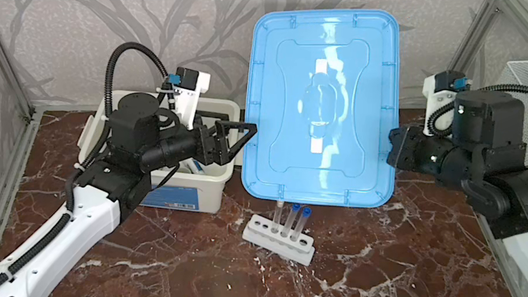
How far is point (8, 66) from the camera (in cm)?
113.6
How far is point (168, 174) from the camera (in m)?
0.715
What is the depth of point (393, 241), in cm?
98.6
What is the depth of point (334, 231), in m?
1.002
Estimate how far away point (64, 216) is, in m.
0.524
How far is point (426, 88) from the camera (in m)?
0.622
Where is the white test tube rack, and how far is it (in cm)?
(297, 246), 92.4 cm
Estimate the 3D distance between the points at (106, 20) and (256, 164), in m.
0.580
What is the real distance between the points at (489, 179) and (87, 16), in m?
0.920
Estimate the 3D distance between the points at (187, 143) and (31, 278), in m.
0.297
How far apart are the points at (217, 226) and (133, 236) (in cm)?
19.7
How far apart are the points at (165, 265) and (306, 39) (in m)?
0.555
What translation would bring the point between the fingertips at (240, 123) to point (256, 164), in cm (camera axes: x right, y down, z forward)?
2.9, 7.1, 1.8
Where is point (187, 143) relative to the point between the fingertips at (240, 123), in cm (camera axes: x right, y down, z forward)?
-8.7, 3.4, -6.6
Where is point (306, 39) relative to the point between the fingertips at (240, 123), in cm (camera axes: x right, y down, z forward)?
12.0, -15.2, 3.8
